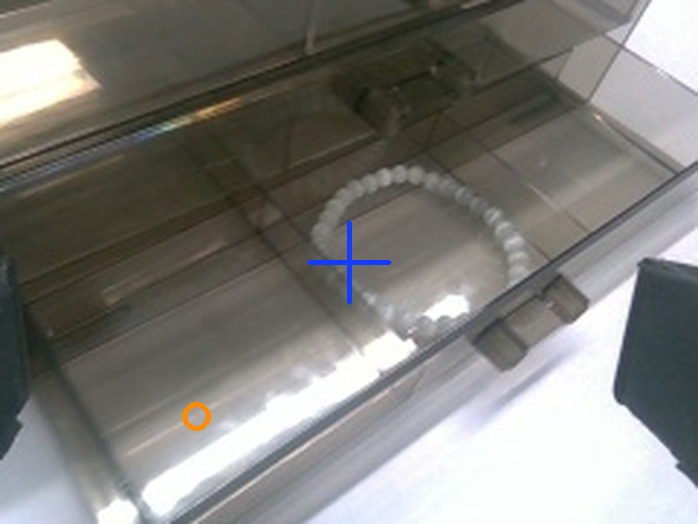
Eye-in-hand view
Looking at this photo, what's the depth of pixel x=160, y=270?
17.6 centimetres
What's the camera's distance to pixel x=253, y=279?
18.2 centimetres
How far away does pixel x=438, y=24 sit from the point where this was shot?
15.8 centimetres
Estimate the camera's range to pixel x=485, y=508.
15.6 centimetres
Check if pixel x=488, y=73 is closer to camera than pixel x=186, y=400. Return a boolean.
false
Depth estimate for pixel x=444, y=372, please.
17.5 centimetres
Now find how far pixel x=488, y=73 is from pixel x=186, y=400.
12.8 centimetres
